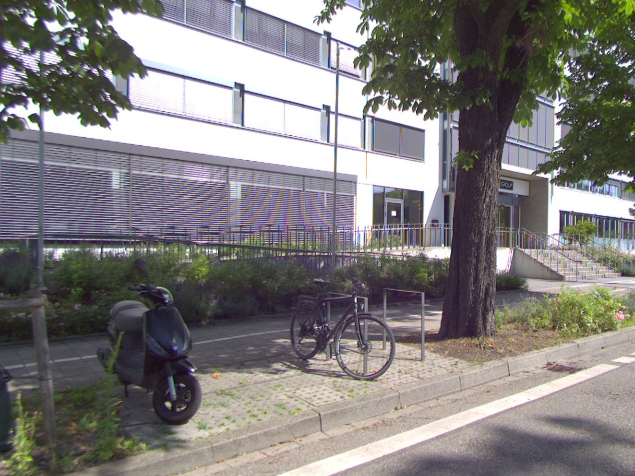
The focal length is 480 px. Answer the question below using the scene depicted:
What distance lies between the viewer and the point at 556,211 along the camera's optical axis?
32052mm

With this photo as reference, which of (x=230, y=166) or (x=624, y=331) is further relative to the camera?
(x=230, y=166)

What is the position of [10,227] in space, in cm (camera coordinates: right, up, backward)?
(-854, 27, -1408)

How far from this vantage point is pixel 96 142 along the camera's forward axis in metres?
15.2

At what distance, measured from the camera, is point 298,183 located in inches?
768

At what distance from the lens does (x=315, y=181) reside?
20022 mm

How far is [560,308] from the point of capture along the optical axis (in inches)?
345

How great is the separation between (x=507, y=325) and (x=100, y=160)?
12.9 metres

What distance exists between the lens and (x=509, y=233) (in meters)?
26.2

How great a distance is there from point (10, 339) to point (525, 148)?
1115 inches

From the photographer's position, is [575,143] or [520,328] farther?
[575,143]

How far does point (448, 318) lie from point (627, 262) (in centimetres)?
2196

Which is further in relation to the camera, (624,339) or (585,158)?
(585,158)

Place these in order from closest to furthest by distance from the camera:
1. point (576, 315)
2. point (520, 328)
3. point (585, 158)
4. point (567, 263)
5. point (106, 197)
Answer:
point (520, 328) < point (576, 315) < point (585, 158) < point (106, 197) < point (567, 263)

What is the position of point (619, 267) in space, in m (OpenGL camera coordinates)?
(15.70, -1.47, -23.55)

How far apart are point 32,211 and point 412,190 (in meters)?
18.3

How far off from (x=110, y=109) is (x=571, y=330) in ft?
24.4

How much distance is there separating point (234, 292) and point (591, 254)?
59.6 feet

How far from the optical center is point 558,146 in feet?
47.6

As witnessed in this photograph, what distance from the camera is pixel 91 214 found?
15202 mm

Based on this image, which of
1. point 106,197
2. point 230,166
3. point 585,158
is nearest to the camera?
point 585,158

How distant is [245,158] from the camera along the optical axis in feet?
59.7

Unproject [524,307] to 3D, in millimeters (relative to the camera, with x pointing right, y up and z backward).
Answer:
(3963, -1281, -8776)
